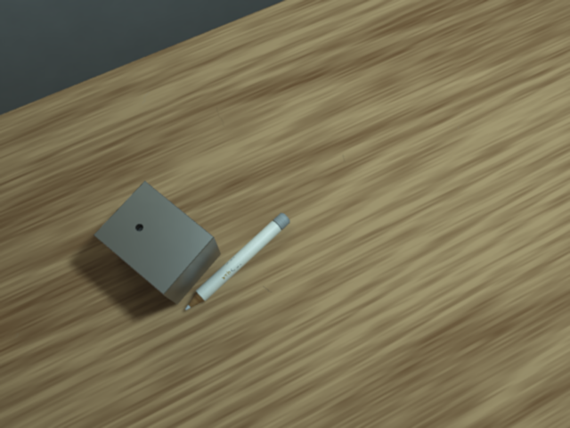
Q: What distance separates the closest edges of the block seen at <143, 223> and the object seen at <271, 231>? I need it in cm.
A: 0.5cm
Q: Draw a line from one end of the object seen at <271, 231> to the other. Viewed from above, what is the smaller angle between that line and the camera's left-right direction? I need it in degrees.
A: 44°
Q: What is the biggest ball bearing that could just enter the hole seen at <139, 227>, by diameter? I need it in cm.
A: 0.5cm
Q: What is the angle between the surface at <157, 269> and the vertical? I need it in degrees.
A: 90°
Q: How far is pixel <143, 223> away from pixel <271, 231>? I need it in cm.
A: 9.9cm
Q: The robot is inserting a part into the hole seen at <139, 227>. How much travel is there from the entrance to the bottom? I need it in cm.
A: 0.9cm
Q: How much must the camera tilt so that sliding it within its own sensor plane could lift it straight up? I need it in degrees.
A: 74°
